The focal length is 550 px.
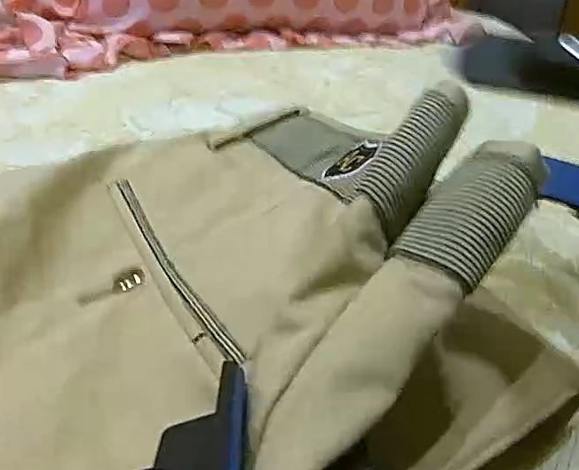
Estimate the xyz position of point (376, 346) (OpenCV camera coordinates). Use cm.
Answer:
(1.7, 2.1, 10.2)

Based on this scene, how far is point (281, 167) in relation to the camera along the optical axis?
0.232 meters

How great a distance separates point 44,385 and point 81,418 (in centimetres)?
1.9

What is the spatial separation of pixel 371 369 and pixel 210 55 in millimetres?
397

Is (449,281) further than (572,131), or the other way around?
(572,131)

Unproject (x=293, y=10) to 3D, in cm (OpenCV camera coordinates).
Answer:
(0.5, -21.3, 48.8)

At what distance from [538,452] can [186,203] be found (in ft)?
0.510

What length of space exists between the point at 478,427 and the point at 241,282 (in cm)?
8.0

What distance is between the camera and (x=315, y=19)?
1.651 ft

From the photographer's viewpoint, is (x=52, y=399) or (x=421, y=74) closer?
(x=52, y=399)

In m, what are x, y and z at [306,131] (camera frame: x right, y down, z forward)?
(0.008, -0.049, 0.259)

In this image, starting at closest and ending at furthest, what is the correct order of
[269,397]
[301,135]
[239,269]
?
[269,397] → [239,269] → [301,135]

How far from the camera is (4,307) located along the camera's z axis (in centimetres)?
17.0

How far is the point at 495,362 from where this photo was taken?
151mm

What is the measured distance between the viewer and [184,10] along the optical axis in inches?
17.74

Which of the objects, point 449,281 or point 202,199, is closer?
point 449,281

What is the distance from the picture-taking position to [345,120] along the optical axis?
0.360 m

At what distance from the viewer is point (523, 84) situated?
141 mm

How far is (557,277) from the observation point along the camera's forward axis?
0.785 feet

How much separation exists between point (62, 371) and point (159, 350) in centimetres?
3.2

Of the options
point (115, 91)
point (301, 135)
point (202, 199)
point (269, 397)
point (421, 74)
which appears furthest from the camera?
point (421, 74)

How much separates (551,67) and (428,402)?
0.318 ft

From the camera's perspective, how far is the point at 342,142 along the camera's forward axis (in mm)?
253
